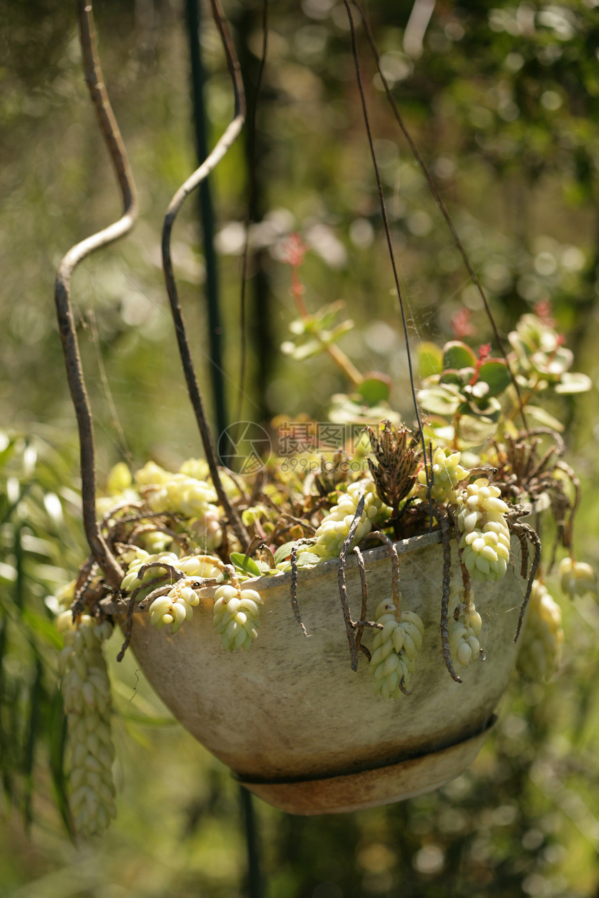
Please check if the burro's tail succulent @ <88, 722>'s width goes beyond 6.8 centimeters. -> No.
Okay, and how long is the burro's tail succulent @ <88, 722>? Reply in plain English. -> Around 15.1 centimeters, longest side.
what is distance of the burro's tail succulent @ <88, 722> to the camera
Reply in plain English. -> Around 69.0 centimeters.
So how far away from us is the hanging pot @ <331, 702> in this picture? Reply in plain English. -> 63.5 centimeters, roughly.
